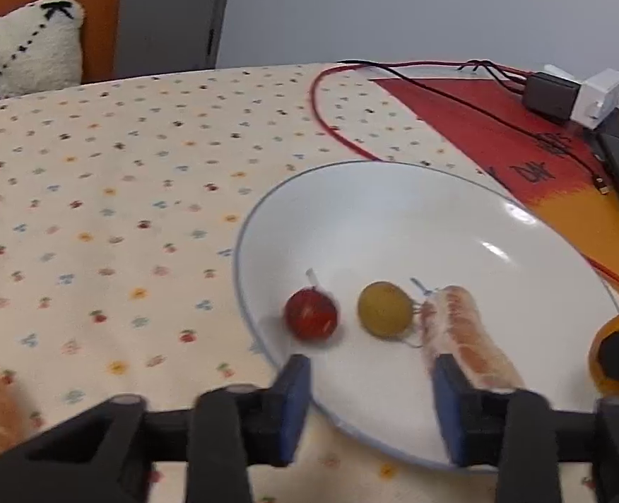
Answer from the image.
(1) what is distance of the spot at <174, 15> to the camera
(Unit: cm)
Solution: 171.5
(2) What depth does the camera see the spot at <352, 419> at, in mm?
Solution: 204
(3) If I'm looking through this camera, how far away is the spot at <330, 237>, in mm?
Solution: 289
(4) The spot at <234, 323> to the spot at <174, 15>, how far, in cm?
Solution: 176.9
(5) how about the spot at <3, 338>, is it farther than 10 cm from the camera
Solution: yep
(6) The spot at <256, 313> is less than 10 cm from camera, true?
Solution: nope
